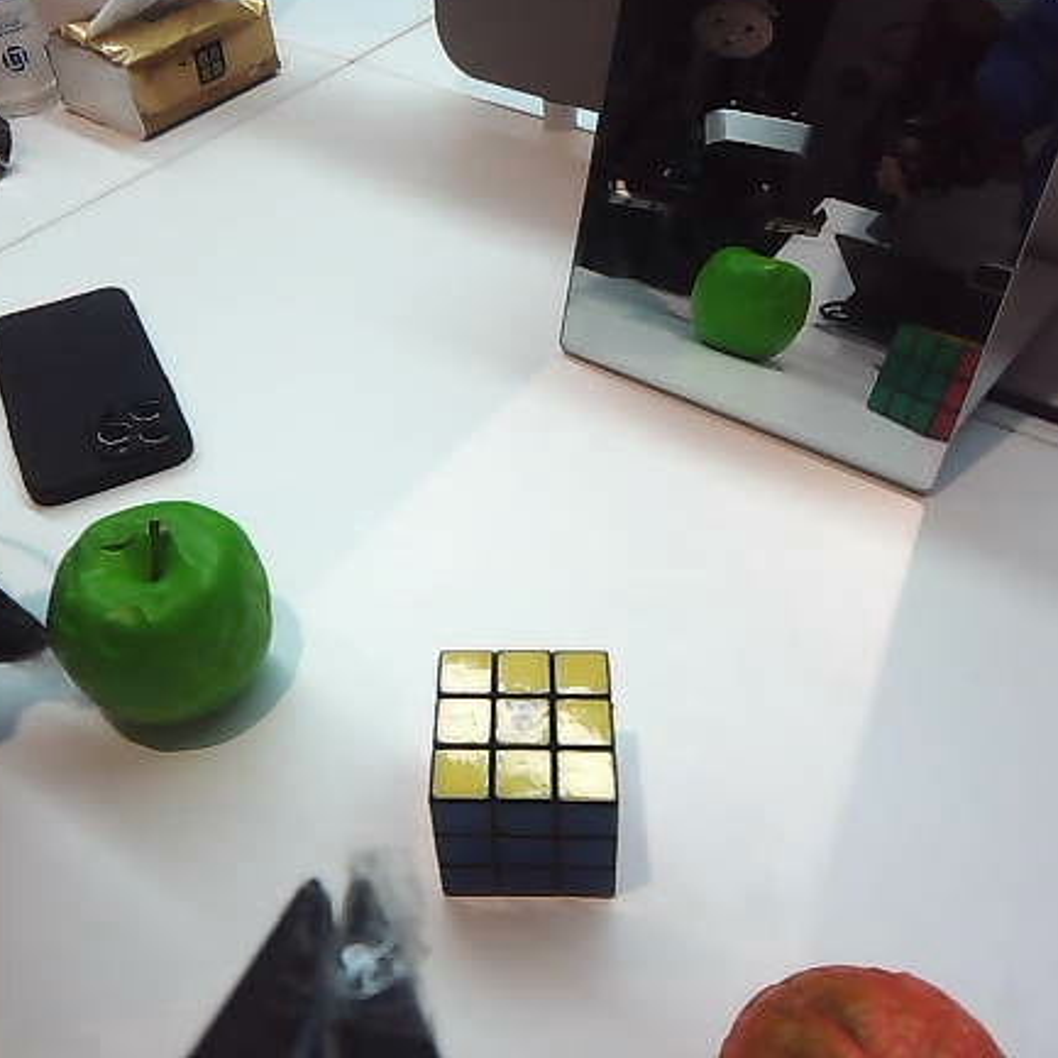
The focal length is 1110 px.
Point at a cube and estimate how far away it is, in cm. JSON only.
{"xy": [521, 790], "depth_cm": 33.4}
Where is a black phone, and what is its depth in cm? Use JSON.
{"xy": [94, 409], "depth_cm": 56.2}
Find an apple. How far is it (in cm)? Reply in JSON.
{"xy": [157, 607], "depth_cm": 38.4}
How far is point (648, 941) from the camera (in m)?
0.36
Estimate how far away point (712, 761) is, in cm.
40.4
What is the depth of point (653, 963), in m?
0.35
